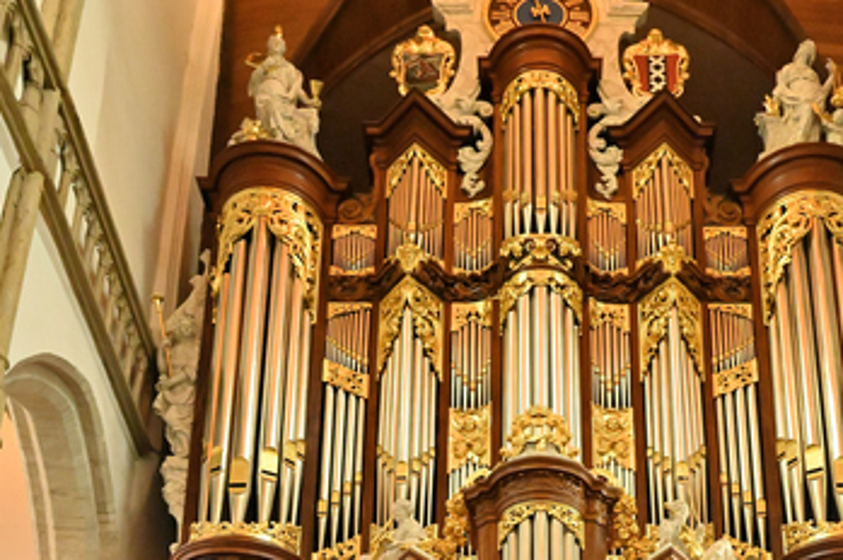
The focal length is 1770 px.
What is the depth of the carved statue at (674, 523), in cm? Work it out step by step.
Edges: (679, 499), (668, 546)
Physical size ~ 33.2 cm
Size in the image = sqrt((679 - 668)**2 + (546 - 499)**2) = 48 px
Depth = focal length * physical size / size in the image = 1770 * 33.2 / 48 = 1224.3 cm
